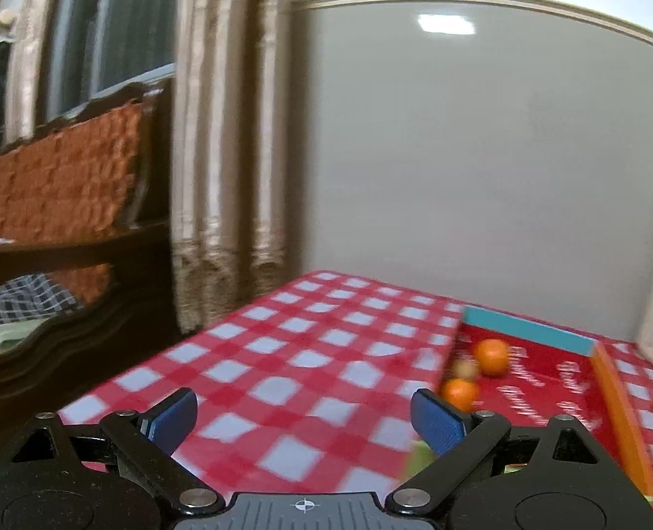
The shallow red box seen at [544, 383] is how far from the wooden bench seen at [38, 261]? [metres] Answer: 0.700
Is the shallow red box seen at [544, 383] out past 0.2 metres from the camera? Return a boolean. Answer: True
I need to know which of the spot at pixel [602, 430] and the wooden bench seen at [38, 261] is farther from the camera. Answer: wooden bench seen at [38, 261]
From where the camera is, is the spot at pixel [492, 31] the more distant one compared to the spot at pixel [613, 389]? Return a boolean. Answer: True
